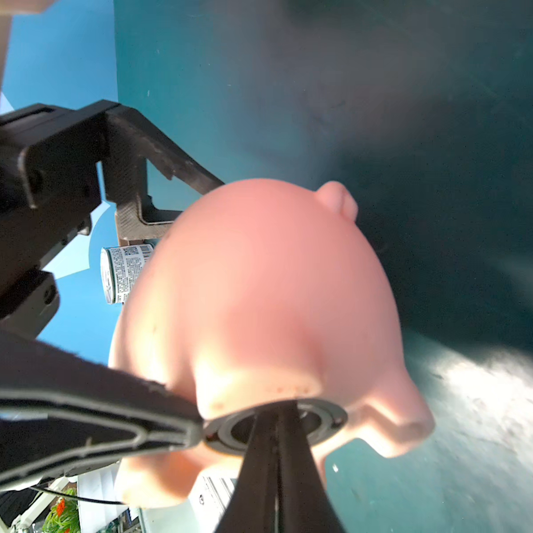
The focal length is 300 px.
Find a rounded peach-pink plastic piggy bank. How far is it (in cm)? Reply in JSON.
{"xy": [259, 317], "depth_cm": 7.8}
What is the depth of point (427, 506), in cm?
12.7
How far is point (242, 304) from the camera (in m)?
0.08
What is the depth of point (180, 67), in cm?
28.1
